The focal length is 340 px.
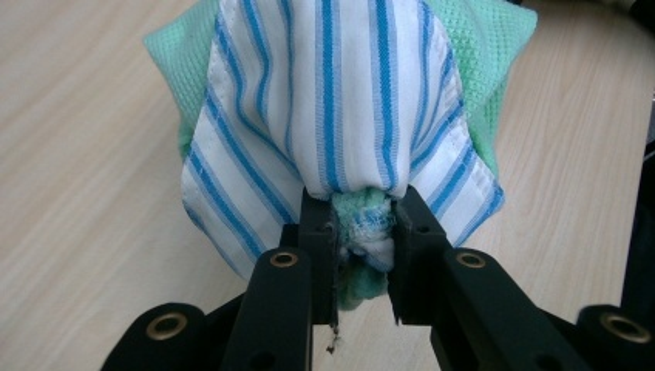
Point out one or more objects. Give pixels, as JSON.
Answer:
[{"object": "mint green cloth", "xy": [484, 62]}]

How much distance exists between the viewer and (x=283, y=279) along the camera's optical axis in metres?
0.065

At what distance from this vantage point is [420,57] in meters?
0.083

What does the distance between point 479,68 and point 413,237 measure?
2.19 inches

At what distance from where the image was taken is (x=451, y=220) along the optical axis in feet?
0.350

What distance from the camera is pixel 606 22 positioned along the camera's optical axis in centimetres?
27.4

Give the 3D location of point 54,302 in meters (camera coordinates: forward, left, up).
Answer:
(0.167, 0.137, -0.058)

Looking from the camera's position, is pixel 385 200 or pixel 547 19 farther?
pixel 547 19

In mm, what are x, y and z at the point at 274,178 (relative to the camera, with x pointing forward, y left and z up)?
(102, 16, 2)

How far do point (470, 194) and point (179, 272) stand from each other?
15.0 centimetres

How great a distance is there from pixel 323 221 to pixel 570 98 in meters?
0.256

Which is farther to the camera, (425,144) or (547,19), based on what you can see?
(547,19)

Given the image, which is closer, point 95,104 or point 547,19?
point 95,104

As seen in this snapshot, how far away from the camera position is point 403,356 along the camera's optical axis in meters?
0.178

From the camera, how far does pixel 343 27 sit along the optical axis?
0.078 meters

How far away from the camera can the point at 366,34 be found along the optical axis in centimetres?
7.9

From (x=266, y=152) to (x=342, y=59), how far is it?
3.6cm

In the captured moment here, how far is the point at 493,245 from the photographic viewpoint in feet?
0.666
